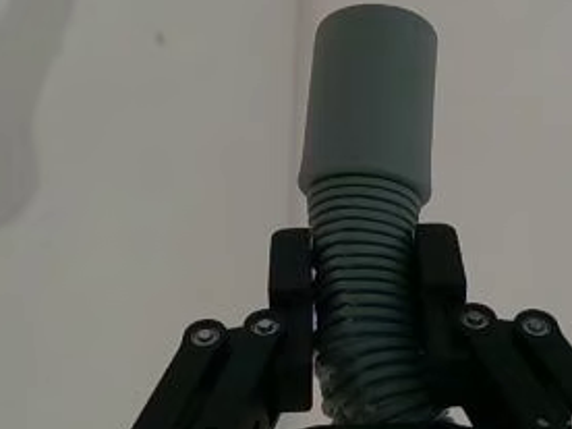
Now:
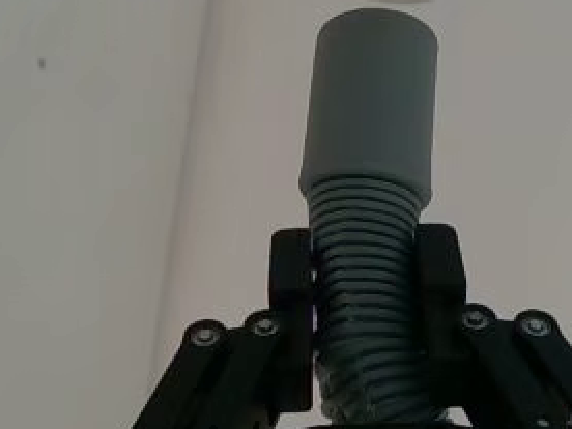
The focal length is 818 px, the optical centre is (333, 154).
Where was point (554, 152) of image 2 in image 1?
out of view
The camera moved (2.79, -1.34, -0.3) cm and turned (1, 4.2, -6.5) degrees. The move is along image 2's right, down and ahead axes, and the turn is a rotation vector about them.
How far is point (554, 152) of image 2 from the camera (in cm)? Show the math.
In image 1: out of view, so can't triangulate
Estimated depth ≈ 44.6 cm
